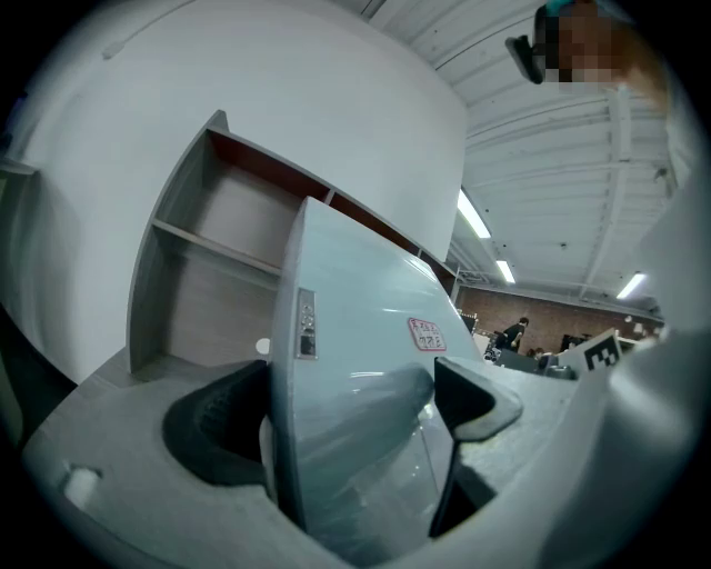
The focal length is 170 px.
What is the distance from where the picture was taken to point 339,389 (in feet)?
0.236

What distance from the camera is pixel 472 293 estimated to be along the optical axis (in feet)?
15.623

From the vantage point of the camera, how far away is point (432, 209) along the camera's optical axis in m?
0.701

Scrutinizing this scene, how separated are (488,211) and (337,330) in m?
3.081

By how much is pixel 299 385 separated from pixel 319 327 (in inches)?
1.25

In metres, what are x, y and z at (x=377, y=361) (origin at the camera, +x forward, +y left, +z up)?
(0.094, -0.013, -0.047)

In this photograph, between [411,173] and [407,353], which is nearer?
[407,353]

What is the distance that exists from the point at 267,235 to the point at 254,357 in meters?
0.345

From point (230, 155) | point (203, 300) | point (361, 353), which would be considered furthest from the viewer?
point (203, 300)

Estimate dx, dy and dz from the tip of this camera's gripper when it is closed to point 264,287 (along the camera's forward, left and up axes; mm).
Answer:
(298, 245, 42)

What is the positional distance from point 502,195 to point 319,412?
9.250 ft

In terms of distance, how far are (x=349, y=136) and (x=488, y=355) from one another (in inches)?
112.58

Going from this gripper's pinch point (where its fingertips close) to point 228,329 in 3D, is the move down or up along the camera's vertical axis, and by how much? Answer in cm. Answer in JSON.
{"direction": "down", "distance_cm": 7.0}

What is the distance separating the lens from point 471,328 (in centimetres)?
216.5

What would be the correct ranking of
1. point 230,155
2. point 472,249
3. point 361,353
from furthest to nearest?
point 472,249 > point 230,155 > point 361,353

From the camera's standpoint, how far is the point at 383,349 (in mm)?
100

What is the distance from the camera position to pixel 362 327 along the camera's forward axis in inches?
4.00

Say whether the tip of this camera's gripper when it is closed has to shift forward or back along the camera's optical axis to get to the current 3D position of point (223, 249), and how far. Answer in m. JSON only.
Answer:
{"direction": "forward", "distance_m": 0.145}

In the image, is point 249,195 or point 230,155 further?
point 249,195

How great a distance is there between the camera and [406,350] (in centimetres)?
10.7

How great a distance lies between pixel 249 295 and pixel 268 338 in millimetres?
134

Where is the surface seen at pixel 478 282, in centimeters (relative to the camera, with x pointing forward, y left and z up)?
(451.4, -377.3, 0.7)

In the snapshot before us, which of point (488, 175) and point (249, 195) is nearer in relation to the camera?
point (249, 195)

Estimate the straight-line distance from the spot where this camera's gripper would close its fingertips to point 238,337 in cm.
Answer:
44.1

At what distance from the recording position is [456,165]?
78.4 centimetres

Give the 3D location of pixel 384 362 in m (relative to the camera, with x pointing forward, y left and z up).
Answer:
(0.096, -0.018, -0.049)

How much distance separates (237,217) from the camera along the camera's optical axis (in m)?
0.361
